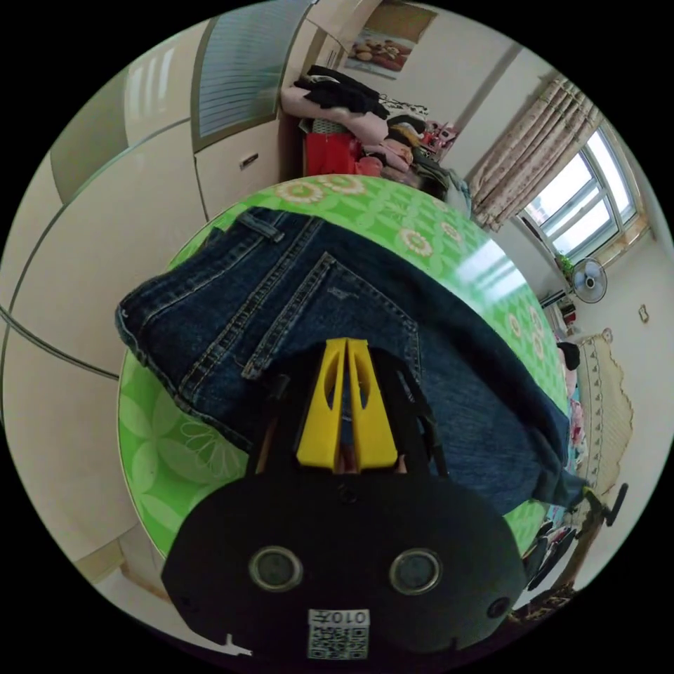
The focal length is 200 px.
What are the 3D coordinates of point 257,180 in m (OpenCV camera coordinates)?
(-0.309, -0.618, 0.558)

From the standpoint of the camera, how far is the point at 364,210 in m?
0.323

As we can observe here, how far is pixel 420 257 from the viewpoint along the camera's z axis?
1.037 ft

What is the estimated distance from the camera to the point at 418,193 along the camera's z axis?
0.445 metres

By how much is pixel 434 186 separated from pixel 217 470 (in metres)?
1.710

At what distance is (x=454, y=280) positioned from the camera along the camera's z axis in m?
0.325

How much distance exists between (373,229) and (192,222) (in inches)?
17.82

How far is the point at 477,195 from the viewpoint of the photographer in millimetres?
1113

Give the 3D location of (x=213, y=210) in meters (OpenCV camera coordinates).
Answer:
(-0.362, -0.384, 0.426)

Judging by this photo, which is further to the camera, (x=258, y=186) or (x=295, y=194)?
(x=258, y=186)

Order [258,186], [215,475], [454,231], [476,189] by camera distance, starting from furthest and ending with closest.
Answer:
[476,189], [258,186], [454,231], [215,475]

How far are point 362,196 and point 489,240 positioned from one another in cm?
49.8

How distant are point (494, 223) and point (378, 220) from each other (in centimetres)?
186.6

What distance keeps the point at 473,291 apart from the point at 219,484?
48.5cm

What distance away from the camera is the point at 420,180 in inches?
39.77

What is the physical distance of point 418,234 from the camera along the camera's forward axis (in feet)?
1.134

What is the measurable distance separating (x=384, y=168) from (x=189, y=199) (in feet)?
3.598

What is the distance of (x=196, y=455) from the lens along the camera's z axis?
13.1 cm

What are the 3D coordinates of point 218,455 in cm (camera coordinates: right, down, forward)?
(-10.5, 9.7, 13.8)

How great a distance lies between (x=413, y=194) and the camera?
16.93 inches

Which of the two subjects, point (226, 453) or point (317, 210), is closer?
point (226, 453)

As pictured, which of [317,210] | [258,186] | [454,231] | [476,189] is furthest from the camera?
[476,189]

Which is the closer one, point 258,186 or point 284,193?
point 284,193
